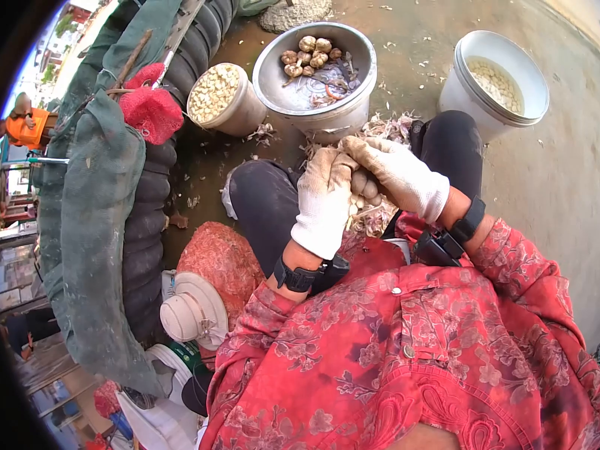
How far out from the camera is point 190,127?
40.70 inches

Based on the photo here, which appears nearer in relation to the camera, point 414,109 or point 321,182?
point 321,182

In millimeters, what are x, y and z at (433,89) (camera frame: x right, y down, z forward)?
(536, -585, 730)

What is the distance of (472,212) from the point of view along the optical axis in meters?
0.208

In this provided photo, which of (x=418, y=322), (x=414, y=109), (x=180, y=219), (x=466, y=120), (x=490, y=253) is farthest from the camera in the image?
(x=180, y=219)

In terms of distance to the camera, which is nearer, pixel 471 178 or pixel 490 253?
pixel 490 253

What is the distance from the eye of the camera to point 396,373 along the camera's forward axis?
0.133m

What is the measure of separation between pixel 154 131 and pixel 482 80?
1.060 metres

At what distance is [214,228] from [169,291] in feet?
1.764

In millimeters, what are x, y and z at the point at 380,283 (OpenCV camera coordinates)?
(89, 66, 243)

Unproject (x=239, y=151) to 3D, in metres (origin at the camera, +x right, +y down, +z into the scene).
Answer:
(-0.272, -0.321, 0.961)

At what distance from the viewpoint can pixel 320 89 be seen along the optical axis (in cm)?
57.5

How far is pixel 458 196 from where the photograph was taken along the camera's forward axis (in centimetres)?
22.0

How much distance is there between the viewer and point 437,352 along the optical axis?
0.473ft

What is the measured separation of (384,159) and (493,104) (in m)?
0.473

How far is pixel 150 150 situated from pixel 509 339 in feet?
3.066

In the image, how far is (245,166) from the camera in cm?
42.7

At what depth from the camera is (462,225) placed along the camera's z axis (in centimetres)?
21.5

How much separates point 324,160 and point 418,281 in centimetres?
17.6

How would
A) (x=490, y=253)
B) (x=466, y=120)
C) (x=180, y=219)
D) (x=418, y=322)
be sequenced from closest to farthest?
(x=418, y=322)
(x=490, y=253)
(x=466, y=120)
(x=180, y=219)

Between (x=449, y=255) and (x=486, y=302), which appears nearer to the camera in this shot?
(x=486, y=302)

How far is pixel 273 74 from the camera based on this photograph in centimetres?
56.1

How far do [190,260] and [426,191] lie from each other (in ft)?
2.623
